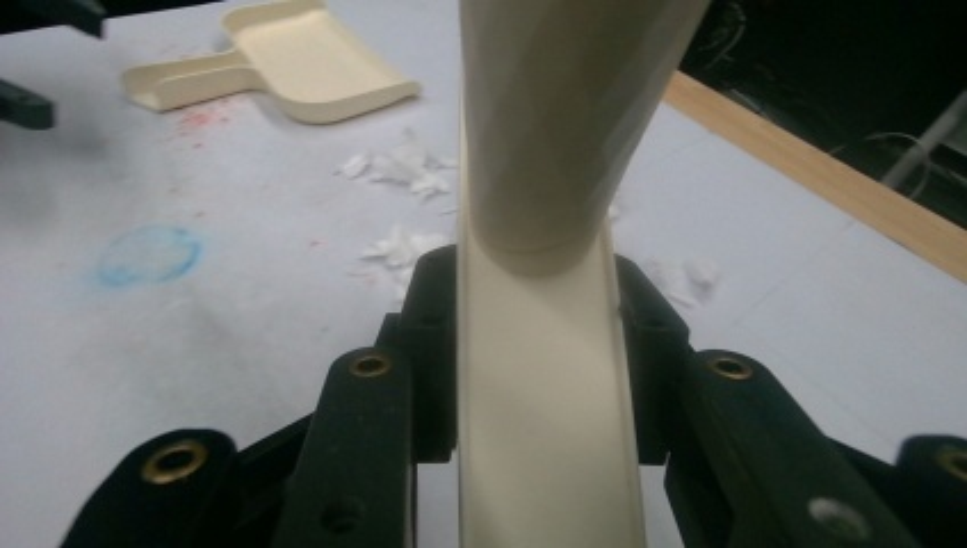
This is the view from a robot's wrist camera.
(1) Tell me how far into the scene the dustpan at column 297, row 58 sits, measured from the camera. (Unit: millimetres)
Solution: 411 millimetres.
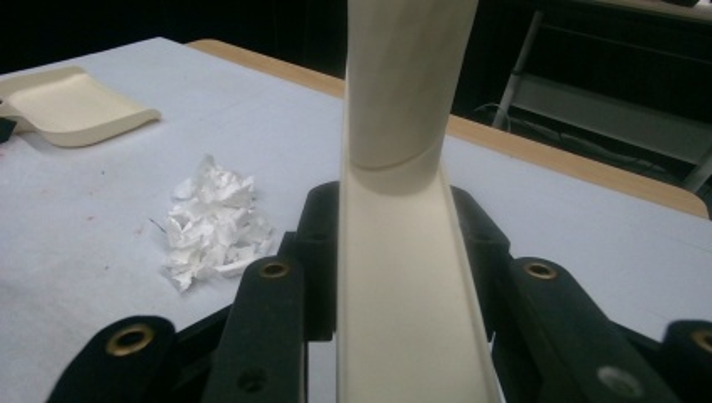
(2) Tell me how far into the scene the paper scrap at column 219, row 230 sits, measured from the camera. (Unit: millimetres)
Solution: 282 millimetres.
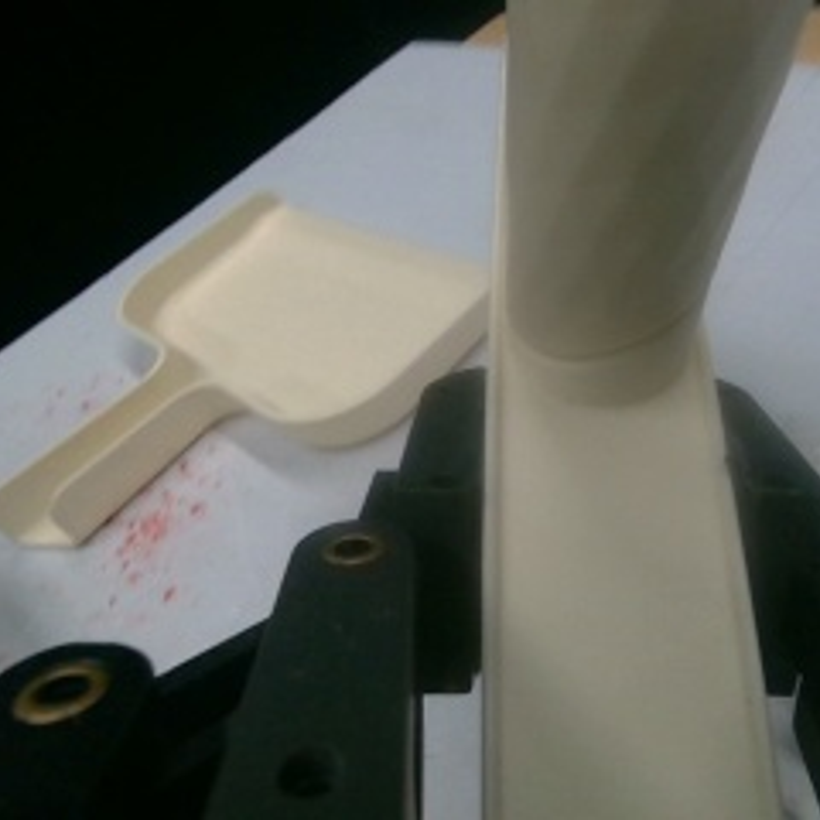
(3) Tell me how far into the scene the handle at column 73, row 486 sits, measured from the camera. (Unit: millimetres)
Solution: 246 millimetres.
